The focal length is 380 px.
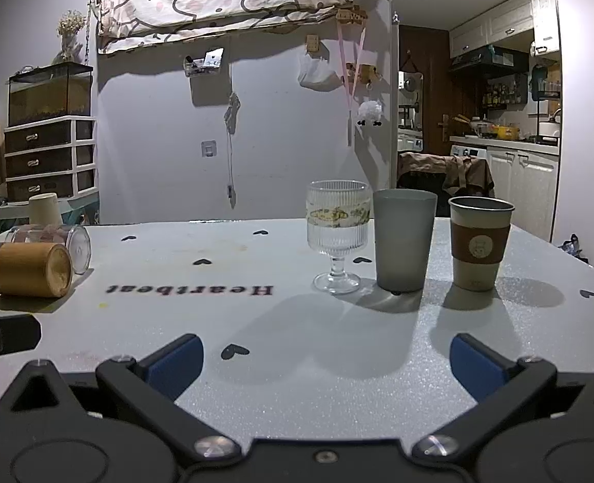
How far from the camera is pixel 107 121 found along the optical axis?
50.55 inches

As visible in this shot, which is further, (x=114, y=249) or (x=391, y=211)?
(x=114, y=249)

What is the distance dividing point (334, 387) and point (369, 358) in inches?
1.97

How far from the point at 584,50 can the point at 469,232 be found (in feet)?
5.770

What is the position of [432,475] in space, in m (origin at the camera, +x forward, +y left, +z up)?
(0.048, -0.020, -0.036)

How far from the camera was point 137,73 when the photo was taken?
123.6 centimetres

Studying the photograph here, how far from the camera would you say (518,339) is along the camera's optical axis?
12.19 inches

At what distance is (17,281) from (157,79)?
108.0 cm

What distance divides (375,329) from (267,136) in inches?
42.45

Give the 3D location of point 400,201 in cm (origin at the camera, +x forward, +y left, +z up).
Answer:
(40.0, -11.1, 4.4)

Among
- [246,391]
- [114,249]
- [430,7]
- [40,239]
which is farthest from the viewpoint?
[430,7]

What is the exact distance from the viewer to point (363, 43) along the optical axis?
118.9 cm

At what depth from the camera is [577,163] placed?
4.947ft

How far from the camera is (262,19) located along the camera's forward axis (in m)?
1.160

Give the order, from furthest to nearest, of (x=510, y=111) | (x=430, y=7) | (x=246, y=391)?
(x=510, y=111), (x=430, y=7), (x=246, y=391)

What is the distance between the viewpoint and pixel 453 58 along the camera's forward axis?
3.070m

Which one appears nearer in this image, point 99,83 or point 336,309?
point 336,309

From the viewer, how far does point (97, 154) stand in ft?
4.325

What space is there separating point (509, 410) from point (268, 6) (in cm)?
138.0

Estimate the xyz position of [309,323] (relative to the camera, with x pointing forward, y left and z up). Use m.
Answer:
(0.370, -0.012, -0.081)

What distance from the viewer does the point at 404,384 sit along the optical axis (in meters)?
0.268

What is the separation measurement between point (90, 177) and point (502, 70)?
119.42 inches

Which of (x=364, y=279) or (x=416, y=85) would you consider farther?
(x=416, y=85)
